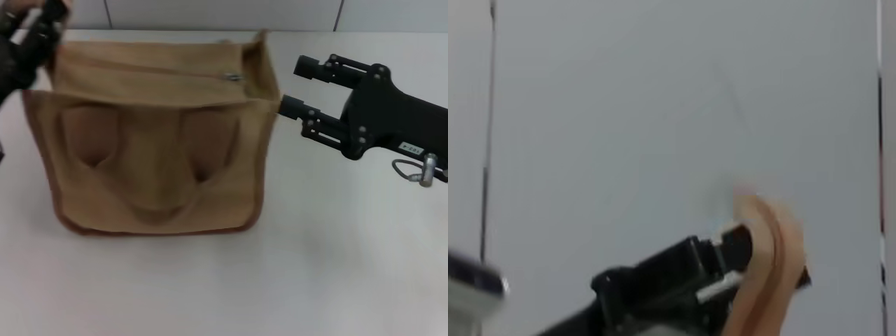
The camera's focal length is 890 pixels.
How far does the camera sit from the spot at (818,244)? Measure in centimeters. 90.5 centimetres
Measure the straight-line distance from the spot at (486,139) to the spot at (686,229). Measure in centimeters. 20.5 centimetres
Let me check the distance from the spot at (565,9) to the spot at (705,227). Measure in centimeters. 24.9 centimetres
